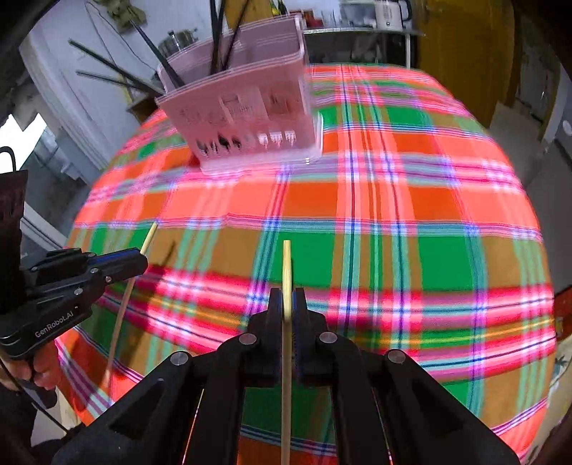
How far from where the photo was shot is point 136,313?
0.571 feet

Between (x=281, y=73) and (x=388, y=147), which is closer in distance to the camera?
(x=281, y=73)

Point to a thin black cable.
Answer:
(41, 408)

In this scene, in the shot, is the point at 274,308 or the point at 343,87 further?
the point at 343,87

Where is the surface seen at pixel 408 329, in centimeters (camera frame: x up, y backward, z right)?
(-5.8, -11.8, 8.1)

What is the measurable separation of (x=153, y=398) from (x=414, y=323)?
0.479ft

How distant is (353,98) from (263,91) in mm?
166

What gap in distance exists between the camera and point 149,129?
0.399 m

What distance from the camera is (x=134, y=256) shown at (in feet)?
0.491

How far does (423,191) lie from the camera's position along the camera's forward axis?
0.528ft

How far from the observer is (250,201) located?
20.3cm

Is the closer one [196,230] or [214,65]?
[214,65]

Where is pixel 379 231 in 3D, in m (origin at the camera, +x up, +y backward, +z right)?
(0.006, -0.156, 0.072)

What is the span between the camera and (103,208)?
11.30 inches

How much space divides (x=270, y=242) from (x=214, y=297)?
0.207ft

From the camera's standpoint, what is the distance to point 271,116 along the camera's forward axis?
0.563ft

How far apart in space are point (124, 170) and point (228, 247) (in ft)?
1.090

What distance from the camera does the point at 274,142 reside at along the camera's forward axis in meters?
0.201
